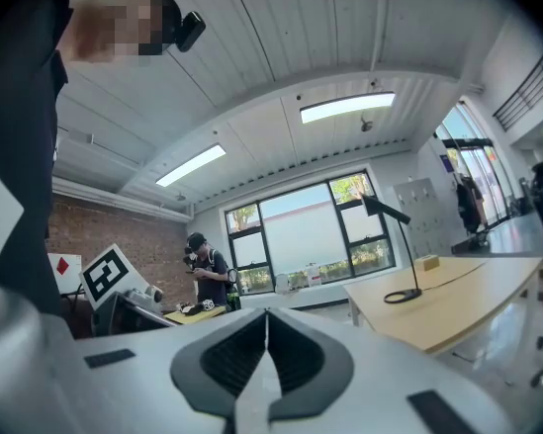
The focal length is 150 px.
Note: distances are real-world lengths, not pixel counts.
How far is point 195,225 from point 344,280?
3631mm

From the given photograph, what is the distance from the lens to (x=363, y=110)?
5.875ft

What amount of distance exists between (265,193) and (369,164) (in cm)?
224.7

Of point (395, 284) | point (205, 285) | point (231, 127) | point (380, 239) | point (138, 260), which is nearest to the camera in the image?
point (395, 284)

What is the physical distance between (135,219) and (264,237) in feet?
8.88

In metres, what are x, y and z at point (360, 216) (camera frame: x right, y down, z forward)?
(1.839, -0.055, 2.859)

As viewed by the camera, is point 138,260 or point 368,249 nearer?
point 138,260

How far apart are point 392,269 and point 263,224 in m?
2.85

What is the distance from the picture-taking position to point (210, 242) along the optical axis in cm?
331.4

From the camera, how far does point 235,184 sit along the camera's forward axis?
3167 millimetres

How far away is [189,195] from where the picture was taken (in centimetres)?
303.9

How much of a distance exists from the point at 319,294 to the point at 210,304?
2.05 meters

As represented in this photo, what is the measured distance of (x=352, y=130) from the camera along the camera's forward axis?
2194 millimetres

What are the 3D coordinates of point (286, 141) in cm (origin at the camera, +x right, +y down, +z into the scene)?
(23.6, -119.6, 228.6)

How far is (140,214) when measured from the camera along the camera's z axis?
245.4 centimetres

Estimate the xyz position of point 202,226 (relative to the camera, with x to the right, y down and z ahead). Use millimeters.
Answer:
(-1690, 217, 3448)

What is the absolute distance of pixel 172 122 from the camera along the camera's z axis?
1.43m

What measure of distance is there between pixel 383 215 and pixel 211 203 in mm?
3768

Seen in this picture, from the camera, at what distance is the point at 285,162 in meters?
2.84

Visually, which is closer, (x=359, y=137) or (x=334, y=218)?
(x=359, y=137)

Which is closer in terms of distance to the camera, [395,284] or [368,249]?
[395,284]

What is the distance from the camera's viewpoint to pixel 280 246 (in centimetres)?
316.6

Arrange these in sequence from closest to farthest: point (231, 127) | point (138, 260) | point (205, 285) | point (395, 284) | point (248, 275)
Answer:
point (395, 284), point (205, 285), point (231, 127), point (138, 260), point (248, 275)
